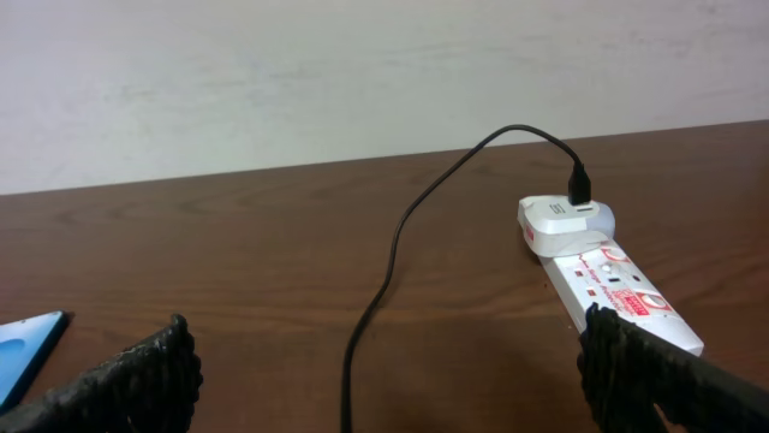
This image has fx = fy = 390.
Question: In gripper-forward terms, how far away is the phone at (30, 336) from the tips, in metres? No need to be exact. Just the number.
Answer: 0.20

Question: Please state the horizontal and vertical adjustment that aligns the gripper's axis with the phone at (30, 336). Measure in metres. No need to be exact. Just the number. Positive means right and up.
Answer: [-0.32, -0.17]

